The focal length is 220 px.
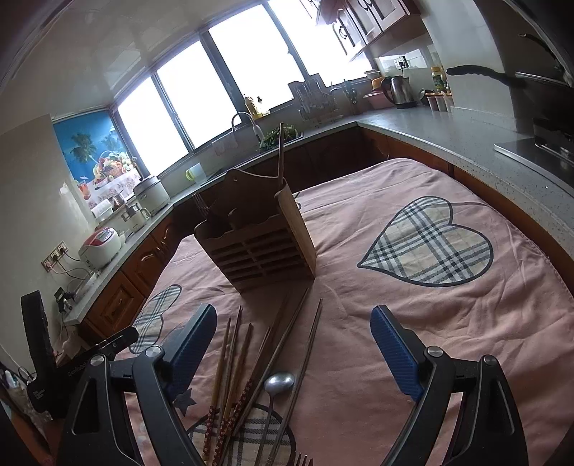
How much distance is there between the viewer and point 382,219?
365mm

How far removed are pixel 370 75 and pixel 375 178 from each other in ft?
5.272

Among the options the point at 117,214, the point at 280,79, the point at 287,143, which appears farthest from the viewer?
the point at 280,79

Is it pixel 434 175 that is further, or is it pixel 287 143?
pixel 287 143

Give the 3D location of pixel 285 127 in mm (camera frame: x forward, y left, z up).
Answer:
(1446, 49, 860)

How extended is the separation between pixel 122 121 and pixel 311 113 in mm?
2171

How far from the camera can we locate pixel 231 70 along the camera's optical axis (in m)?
1.510

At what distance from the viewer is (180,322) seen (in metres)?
0.362

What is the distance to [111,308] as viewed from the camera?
0.804 metres

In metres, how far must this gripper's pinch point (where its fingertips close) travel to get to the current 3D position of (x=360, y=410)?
0.128

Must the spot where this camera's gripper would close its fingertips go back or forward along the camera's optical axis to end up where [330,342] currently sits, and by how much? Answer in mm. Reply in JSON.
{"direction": "forward", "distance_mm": 98}

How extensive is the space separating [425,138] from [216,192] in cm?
130.2

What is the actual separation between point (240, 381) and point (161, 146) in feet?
8.175

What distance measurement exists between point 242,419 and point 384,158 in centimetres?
107.6

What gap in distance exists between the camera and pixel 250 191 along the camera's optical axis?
1.058ft

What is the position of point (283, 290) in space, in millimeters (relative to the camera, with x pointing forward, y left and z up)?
(332, 12, -68)

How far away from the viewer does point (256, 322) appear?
29.9 centimetres

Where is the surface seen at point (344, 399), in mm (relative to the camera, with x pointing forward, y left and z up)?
(166, -49, -144)

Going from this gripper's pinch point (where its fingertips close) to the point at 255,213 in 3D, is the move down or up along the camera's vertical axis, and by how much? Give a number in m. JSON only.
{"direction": "up", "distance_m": 0.085}

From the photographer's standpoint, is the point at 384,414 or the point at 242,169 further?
the point at 242,169

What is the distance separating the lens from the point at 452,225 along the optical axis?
0.867ft

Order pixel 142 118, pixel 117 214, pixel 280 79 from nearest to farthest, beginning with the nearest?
pixel 117 214, pixel 280 79, pixel 142 118

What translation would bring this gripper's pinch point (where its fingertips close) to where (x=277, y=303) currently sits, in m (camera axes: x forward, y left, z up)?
(0.186, 0.022, -0.047)

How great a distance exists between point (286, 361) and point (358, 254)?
0.617 ft

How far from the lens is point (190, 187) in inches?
72.51

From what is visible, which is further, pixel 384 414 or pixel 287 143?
pixel 287 143

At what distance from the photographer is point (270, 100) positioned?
1.677 metres
